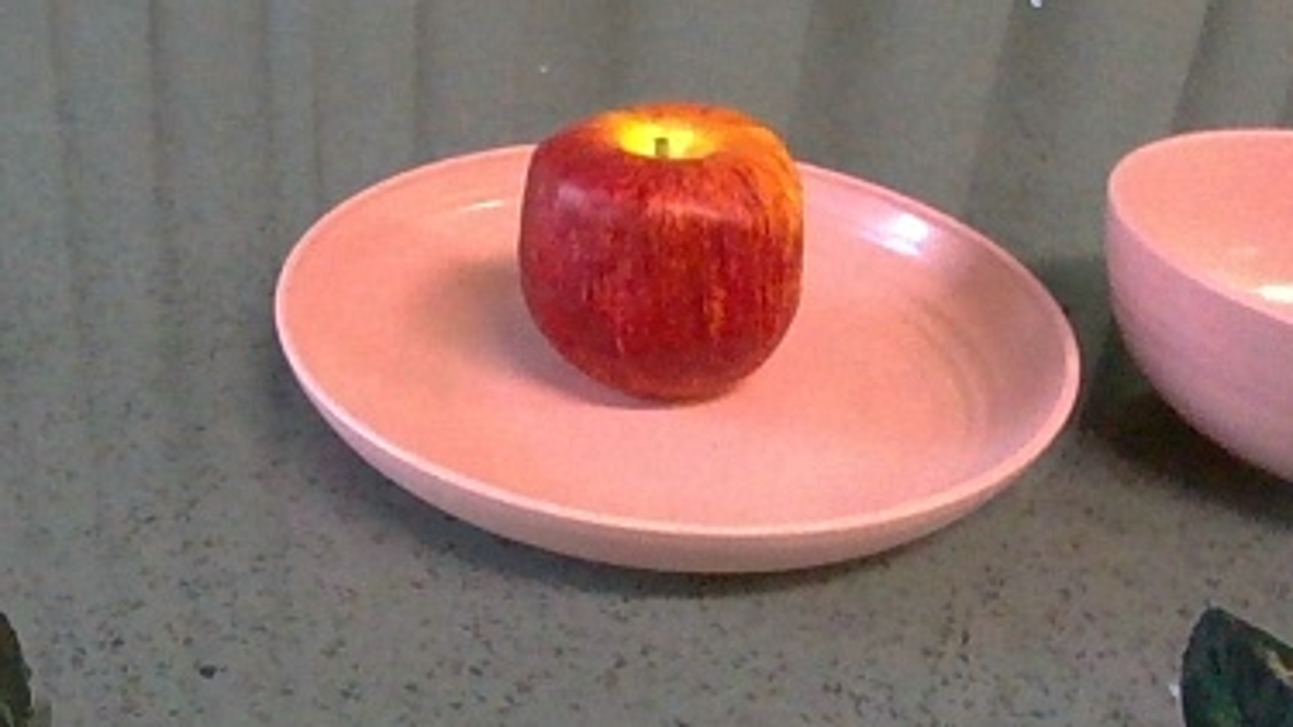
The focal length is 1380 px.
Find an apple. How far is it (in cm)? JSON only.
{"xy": [660, 211], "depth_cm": 30.8}
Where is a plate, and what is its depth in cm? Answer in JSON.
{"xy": [922, 377], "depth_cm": 35.2}
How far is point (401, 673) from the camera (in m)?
0.266
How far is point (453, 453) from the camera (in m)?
0.321
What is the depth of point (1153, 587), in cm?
29.2
